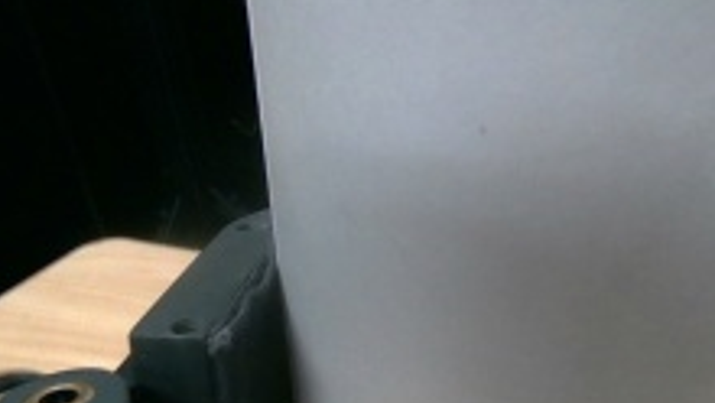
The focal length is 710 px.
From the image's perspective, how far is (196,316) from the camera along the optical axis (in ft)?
0.236

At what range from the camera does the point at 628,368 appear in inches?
2.28

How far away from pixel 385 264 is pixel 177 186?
1.453 m

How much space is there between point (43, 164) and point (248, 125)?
14.09 inches

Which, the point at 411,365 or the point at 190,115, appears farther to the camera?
the point at 190,115

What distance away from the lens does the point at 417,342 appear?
0.062 meters

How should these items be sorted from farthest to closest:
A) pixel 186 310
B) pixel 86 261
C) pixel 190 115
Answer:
pixel 190 115, pixel 86 261, pixel 186 310

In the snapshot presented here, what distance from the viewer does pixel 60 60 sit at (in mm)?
1319

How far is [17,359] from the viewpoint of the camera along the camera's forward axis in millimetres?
436

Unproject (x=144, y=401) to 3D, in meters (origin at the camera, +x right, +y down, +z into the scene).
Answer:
(-0.020, 0.019, 0.070)

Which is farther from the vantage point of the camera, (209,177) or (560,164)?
(209,177)

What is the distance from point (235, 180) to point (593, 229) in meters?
1.497

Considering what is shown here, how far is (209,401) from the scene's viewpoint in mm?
69

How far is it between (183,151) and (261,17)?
139.0cm

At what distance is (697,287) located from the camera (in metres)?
0.056

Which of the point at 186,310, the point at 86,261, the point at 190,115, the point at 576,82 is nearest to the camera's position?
the point at 576,82

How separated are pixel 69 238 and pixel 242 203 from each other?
0.330 metres

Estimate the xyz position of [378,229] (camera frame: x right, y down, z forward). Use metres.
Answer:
(0.002, 0.002, 0.061)

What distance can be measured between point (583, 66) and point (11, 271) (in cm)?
139.7

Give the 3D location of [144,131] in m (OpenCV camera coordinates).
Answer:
(-0.404, -0.135, 1.451)

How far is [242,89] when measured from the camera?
140.4 centimetres

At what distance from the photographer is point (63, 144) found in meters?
1.344
